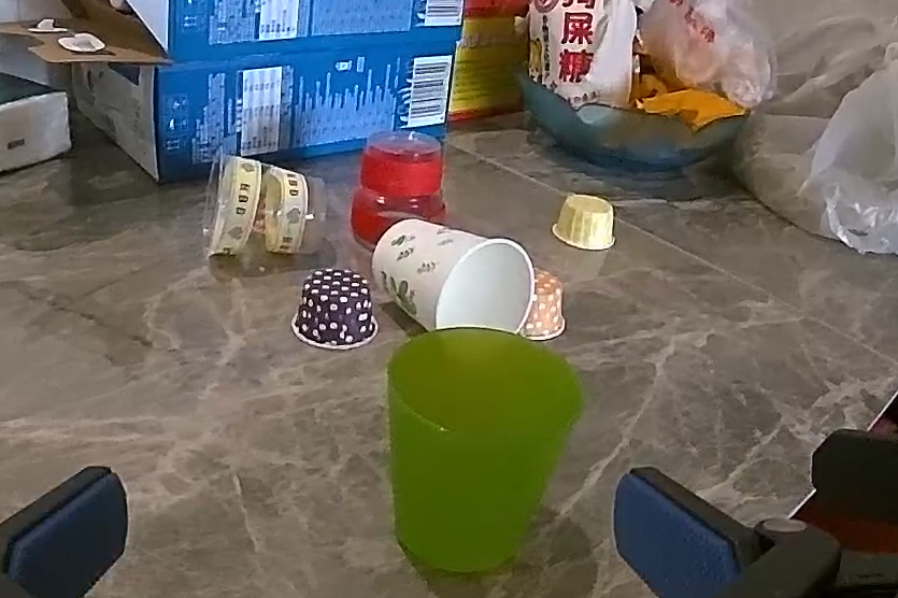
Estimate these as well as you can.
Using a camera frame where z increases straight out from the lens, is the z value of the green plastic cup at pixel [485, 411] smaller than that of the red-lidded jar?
yes
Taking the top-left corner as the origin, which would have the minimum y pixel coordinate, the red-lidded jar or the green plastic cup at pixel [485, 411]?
the red-lidded jar
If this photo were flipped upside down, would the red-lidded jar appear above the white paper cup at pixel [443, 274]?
no
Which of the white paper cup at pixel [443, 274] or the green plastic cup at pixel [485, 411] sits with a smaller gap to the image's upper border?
the white paper cup
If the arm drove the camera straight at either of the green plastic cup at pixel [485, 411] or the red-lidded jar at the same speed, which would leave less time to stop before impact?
the green plastic cup
